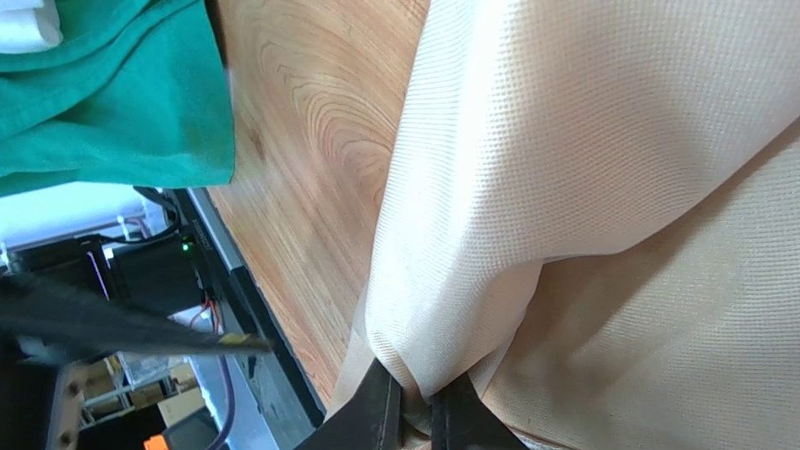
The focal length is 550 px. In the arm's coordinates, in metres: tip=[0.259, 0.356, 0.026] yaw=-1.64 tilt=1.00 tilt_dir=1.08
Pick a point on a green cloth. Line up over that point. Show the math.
Green cloth: at (106, 108)
Where the gripper would land: (464, 343)
Offset right in the picture ≈ -0.198 m
Offset up in the picture ≈ 0.043 m
Picture right, in the arm's axes = (cos(yaw), sin(yaw)) = (cos(-1.64), sin(-1.64)) = (-0.069, -0.998)
Picture up, in the arm's axes = (-sin(yaw), cos(yaw)) = (0.998, -0.069)
Move = offset right × picture right + offset up × picture up = -0.198 × (-0.069, -0.998) + 0.043 × (0.998, -0.069) = (0.057, 0.195) m
New position = tip + move = (0.259, 0.356) + (0.057, 0.195) = (0.316, 0.551) m
Distance to move = √(0.057² + 0.195²) = 0.203 m
Already lined up (within 0.02 m)? 0.203 ≥ 0.02, so no
